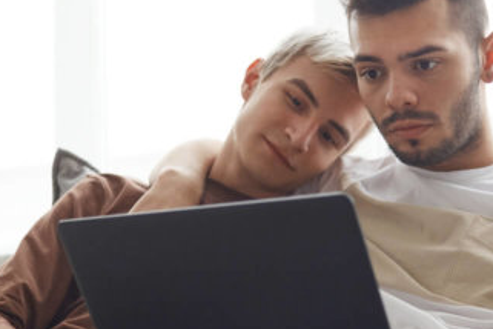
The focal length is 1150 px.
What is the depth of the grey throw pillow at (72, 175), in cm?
219.3
